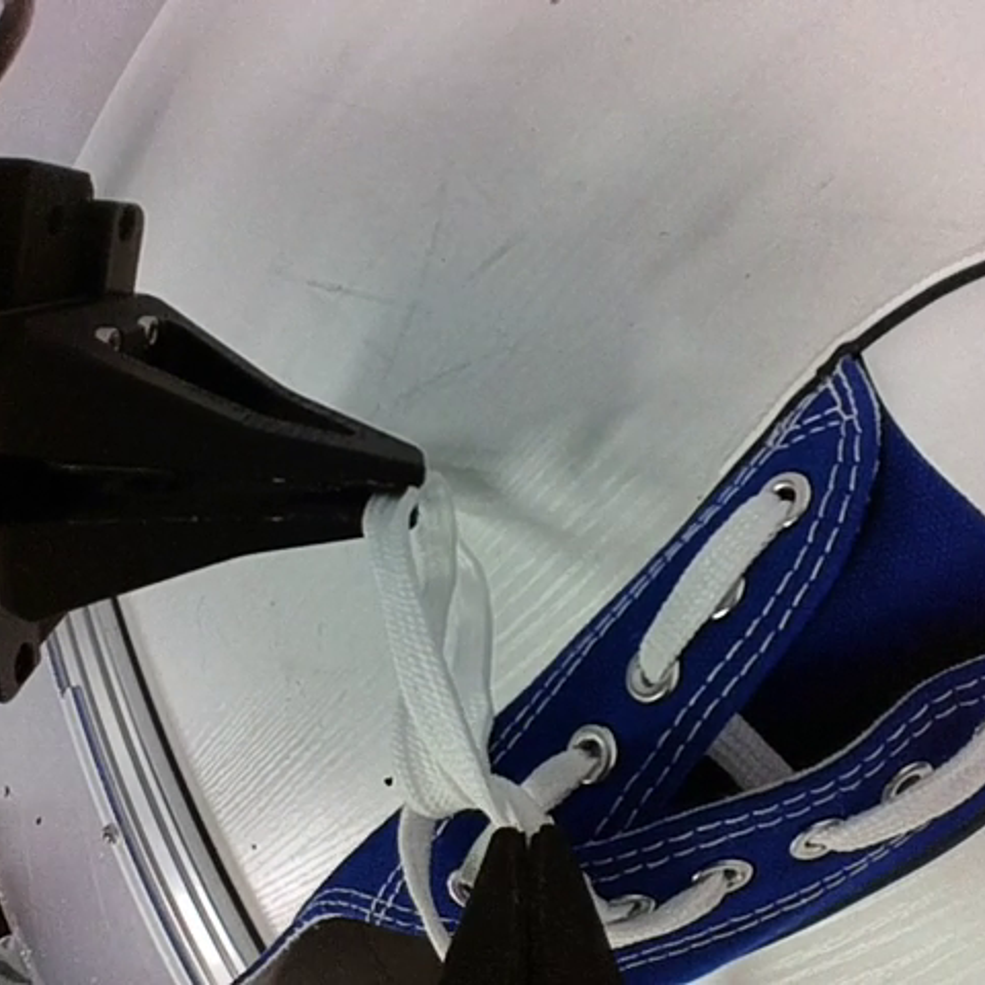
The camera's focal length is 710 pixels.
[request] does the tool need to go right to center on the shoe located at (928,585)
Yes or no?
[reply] Yes.
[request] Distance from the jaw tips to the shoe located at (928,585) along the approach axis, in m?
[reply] Around 0.014 m.
